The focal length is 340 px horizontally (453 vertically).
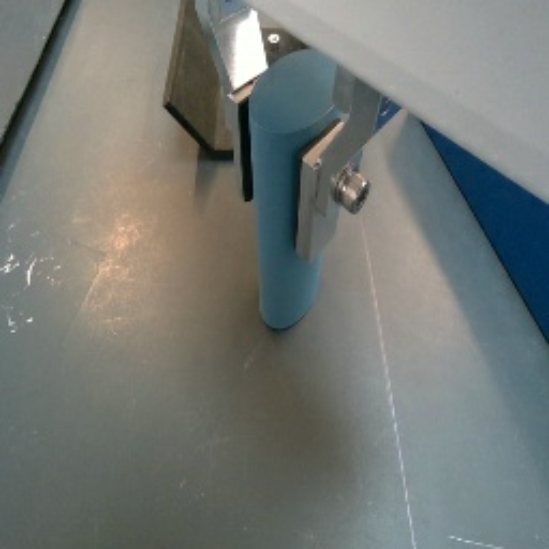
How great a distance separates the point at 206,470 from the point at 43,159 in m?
0.203

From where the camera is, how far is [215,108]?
0.253 metres

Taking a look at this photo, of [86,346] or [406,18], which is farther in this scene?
[86,346]

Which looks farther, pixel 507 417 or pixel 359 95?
pixel 507 417

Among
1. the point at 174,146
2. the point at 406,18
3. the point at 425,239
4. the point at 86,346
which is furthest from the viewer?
the point at 174,146

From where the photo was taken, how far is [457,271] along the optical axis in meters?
0.207

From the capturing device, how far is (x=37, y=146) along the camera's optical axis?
0.243 meters

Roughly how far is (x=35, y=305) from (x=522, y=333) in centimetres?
28.1

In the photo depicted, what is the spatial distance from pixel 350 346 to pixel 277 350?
0.041 m

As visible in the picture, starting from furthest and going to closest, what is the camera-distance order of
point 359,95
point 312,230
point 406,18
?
point 312,230 > point 359,95 > point 406,18

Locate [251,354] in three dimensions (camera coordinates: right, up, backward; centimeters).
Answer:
(-0.9, -3.3, -18.3)

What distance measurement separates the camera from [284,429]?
16.7 centimetres

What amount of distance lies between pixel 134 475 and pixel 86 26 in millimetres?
305

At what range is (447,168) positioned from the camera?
243 mm

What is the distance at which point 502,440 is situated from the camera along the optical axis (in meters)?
0.166

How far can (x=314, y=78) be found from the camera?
0.127 metres

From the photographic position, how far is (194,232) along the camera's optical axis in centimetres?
21.5

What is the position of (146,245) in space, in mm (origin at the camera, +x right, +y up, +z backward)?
(-76, 14, -210)

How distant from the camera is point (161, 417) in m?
0.168

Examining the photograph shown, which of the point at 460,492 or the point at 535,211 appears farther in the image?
the point at 535,211

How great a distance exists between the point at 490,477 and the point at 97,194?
259 millimetres

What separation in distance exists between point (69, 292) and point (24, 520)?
8.8cm

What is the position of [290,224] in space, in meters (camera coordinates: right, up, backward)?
(0.010, 0.016, -0.144)
